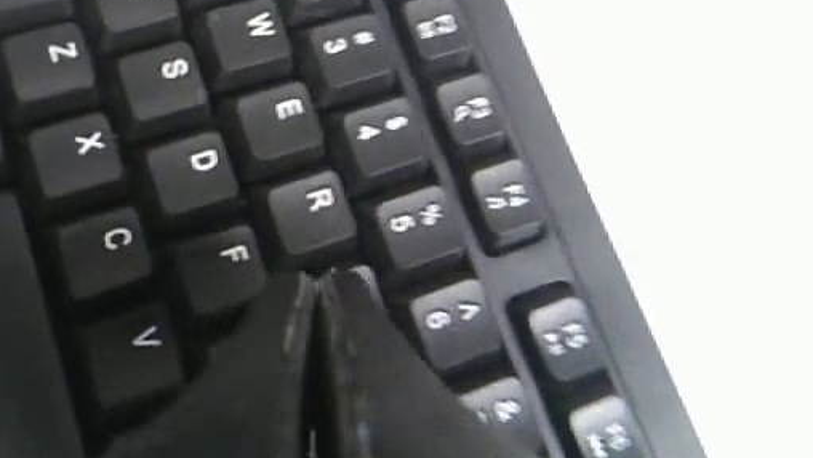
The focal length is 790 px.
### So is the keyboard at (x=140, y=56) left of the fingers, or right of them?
Left

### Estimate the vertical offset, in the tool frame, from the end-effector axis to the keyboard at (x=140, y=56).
Up by 3.7cm

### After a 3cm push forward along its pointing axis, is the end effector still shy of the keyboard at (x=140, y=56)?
Yes

